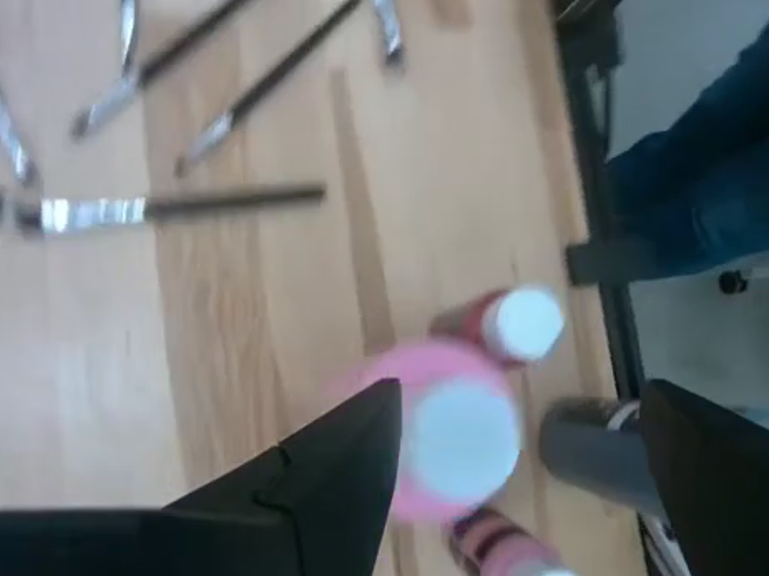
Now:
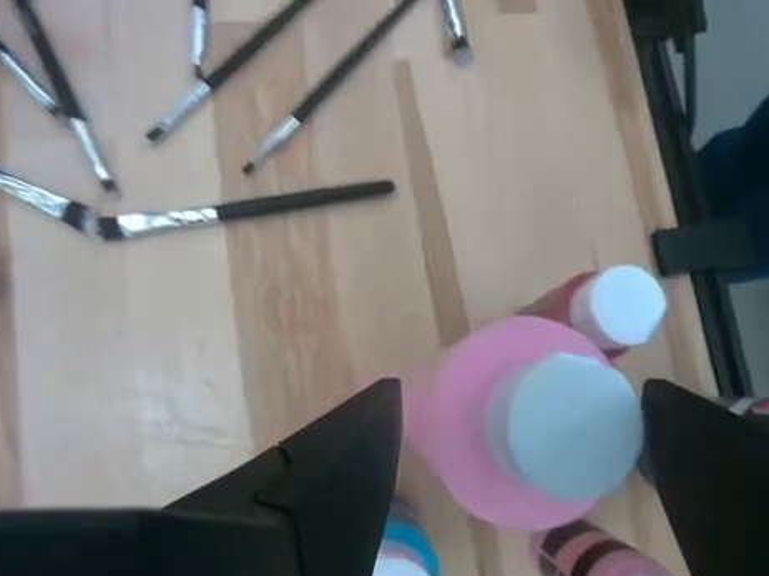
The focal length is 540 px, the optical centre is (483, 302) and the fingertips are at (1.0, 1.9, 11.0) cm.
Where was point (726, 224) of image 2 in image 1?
[631, 243]
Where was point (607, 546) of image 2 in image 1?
[503, 532]
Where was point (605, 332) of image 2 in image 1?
[508, 347]
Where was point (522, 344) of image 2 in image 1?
[432, 367]
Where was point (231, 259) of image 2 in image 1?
[160, 257]
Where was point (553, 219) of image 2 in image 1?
[476, 229]
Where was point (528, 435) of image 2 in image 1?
[431, 451]
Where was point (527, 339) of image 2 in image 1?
[437, 362]
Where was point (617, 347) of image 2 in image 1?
[518, 360]
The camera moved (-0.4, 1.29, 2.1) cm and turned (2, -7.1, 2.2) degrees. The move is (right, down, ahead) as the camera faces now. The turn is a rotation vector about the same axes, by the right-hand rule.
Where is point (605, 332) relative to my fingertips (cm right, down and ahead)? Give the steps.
Same point in image 1: (508, 347)
Lens distortion: small
With the camera's turn undone = (508, 347) rotated by (-2, 7.1, -2.2) degrees = (578, 365)
Disparity in y = 365 - 332 = 33 px
Pixels from centre = 365 - 302 = 63 px
Depth = (focal length · move down - pixels from centre · move ahead) / disparity = (540 · 1.29 - 63 · 2.1) / 33 = (696.6 - 132.3) / 33 = 564.3 / 33 = 17.1 cm
Right of the camera = (x - centre x) · depth / focal length = (605 - 483) · 17.1 / 540 = 3.9 cm
Down from the camera = (y - centre y) · depth / focal length = (332 - 302) · 17.1 / 540 = 0.9 cm
Offset = (right, down, depth) - fingertips = (3.9, 0.9, 17.1) - (1.0, 1.9, 11.0) = (2.9, -1.0, 6.1) cm
Would closing now pinch that exact spot? no
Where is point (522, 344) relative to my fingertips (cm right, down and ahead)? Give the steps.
Same point in image 1: (432, 367)
Lens distortion: small
With the camera's turn undone = (432, 367) rotated by (-2, 7.1, -2.2) degrees = (502, 387)
Disparity in y = 387 - 344 = 43 px
Pixels from centre = 387 - 302 = 85 px
Depth = (focal length · move down - pixels from centre · move ahead) / disparity = (540 · 1.29 - 85 · 2.1) / 43 = (696.6 - 178.5) / 43 = 518.1 / 43 = 12.0 cm
Right of the camera = (x - centre x) · depth / focal length = (522 - 483) · 12.0 / 540 = 0.9 cm
Down from the camera = (y - centre y) · depth / focal length = (344 - 302) · 12.0 / 540 = 0.9 cm
Offset = (right, down, depth) - fingertips = (0.9, 0.9, 12.0) - (1.0, 1.9, 11.0) = (-0.1, -1.0, 1.0) cm
Would closing now pinch that exact spot? maybe
